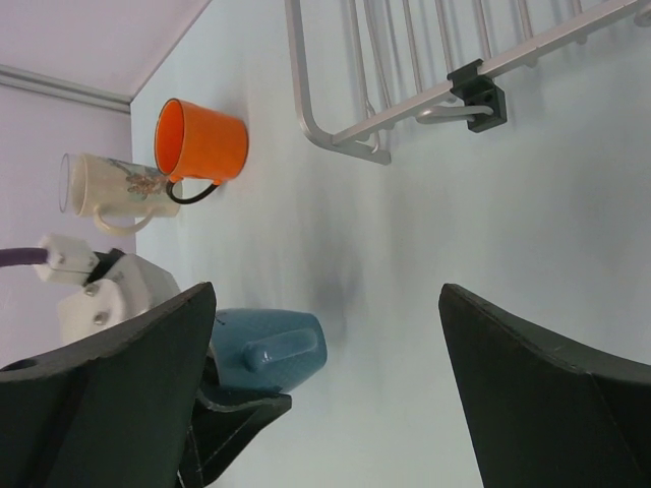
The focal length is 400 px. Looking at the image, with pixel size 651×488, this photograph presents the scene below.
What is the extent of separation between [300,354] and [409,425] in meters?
0.11

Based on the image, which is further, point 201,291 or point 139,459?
point 201,291

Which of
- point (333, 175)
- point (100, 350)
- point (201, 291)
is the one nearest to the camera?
point (100, 350)

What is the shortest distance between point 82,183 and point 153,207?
9.7cm

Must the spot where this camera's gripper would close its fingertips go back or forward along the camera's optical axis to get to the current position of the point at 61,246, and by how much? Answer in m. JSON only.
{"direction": "forward", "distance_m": 0.028}

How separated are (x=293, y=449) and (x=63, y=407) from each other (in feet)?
1.34

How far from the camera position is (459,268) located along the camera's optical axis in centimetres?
29.2

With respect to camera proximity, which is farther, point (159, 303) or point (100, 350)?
point (159, 303)

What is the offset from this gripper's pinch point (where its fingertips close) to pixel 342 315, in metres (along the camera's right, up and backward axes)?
(0.013, -0.048, -0.227)

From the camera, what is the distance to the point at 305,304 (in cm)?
41.5

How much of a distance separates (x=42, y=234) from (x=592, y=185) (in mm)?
847

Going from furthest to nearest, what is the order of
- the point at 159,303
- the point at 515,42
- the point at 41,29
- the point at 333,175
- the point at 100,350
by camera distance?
the point at 41,29 > the point at 333,175 > the point at 515,42 > the point at 159,303 > the point at 100,350

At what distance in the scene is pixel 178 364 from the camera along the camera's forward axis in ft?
0.37

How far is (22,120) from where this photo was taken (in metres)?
0.73

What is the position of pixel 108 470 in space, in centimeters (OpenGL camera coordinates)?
(-4.5, -4.6, -8.0)

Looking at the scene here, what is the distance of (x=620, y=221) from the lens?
0.724 ft

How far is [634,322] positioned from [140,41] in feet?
2.55

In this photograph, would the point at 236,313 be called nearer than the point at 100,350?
No

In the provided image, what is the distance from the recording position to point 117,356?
83 millimetres

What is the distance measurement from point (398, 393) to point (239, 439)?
0.13 meters

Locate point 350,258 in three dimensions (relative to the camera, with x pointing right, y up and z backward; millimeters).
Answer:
(19, -11, -370)

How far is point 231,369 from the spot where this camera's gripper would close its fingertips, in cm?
14.6

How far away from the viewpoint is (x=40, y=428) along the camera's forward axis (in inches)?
2.41

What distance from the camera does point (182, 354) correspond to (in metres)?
0.12

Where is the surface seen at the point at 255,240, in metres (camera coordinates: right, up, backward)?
(-0.090, 0.007, -0.482)

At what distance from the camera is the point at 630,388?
0.05 meters

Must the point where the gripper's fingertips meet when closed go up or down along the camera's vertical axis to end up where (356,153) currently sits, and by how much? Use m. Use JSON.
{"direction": "up", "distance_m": 0.089}
